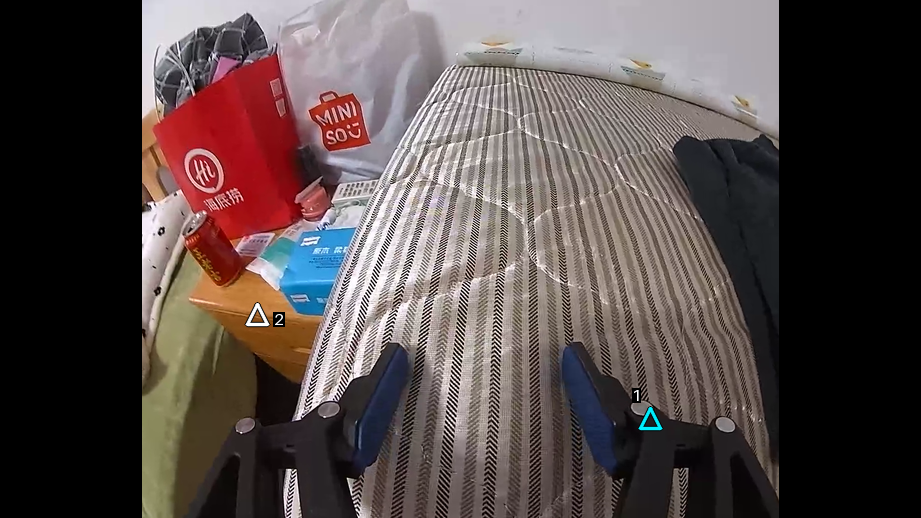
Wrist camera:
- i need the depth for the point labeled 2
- 13.6 inches
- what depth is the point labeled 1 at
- 2.5 inches
